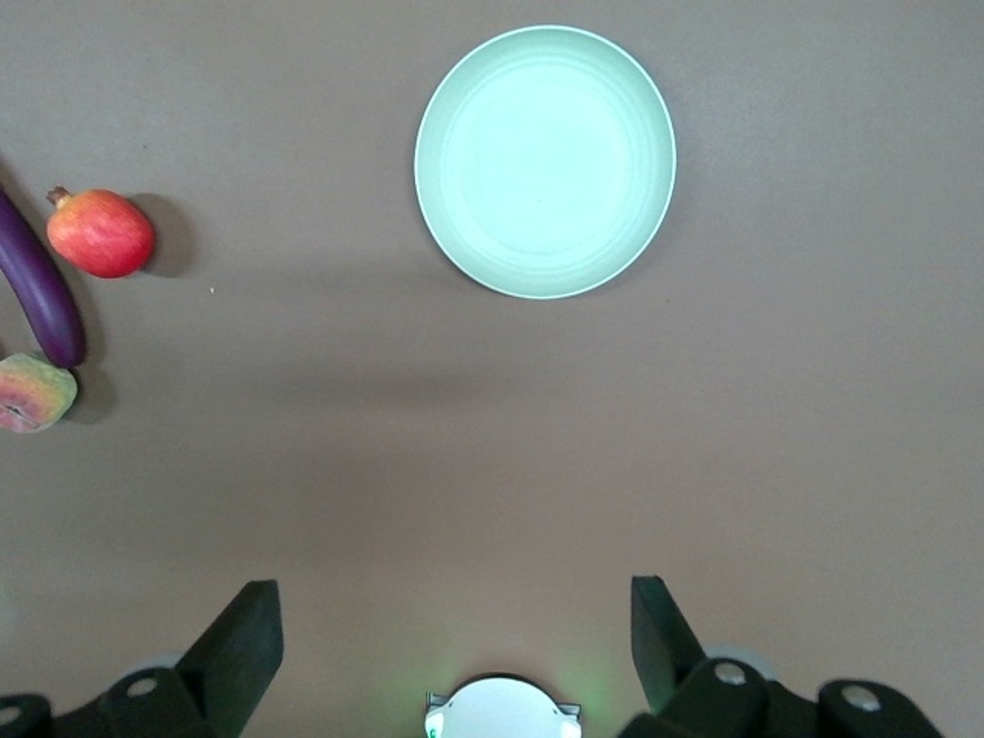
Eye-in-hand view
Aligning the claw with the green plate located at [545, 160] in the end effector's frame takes 58 millimeters right and 203 millimeters up.
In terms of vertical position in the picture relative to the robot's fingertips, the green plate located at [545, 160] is further up.
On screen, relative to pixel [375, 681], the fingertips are higher.
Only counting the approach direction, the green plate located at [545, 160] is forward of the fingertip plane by 389 millimeters.
